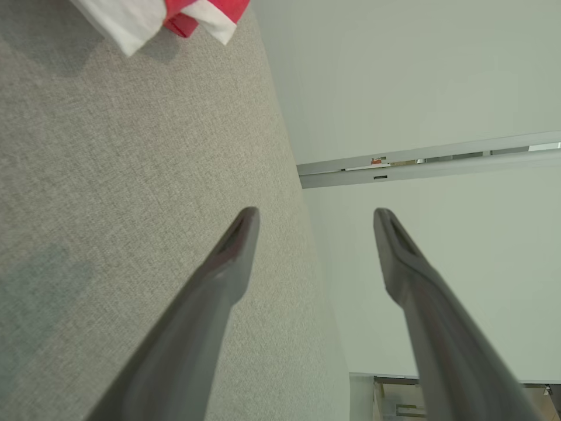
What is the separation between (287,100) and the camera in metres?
0.677

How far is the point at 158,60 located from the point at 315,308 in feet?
1.242

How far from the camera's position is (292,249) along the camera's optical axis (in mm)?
378

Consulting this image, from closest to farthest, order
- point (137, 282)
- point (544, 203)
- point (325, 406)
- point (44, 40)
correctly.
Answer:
1. point (44, 40)
2. point (137, 282)
3. point (325, 406)
4. point (544, 203)

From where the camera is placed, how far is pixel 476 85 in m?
0.547

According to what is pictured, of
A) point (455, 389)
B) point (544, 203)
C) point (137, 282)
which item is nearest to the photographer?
point (455, 389)

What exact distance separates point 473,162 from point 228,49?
24.78 inches

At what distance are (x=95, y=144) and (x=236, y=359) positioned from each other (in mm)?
190

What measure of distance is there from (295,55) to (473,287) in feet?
2.709

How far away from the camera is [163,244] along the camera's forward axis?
0.602 feet

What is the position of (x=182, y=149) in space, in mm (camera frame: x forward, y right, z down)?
(203, -68, -42)

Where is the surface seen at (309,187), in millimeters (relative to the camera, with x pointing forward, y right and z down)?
(789, 82, -65)

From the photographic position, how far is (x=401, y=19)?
1.719 feet

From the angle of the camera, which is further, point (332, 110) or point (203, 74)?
point (332, 110)

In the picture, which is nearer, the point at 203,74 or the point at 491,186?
the point at 203,74

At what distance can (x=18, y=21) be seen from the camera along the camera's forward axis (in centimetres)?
12.1

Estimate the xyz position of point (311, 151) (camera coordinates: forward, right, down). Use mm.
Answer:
(731, 81, -155)

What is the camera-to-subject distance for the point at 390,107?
0.618 m

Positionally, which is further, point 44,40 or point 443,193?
point 443,193

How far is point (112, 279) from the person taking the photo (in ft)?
0.507

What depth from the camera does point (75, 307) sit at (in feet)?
0.453

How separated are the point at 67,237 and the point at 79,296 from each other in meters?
0.028

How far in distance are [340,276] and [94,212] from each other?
0.855 m
